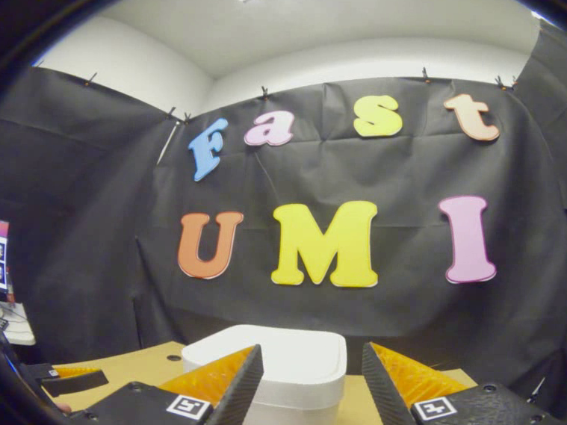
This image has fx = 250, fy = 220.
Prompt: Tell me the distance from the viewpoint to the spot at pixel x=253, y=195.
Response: The spot at pixel x=253, y=195 sits about 925 mm away.

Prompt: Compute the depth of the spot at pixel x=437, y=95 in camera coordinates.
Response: It's roughly 762 mm from the lens.

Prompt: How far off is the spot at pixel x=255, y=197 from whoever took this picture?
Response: It's roughly 918 mm from the lens.

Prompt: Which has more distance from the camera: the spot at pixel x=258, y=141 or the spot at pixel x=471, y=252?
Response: The spot at pixel x=258, y=141.

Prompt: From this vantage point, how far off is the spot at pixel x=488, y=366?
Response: About 380 mm.

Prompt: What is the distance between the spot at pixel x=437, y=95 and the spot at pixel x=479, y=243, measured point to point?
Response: Around 748 mm, point to point.

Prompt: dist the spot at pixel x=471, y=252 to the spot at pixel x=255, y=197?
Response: Somewhere around 786 mm.

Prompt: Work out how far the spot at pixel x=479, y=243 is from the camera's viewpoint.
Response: I'd say 517 mm.

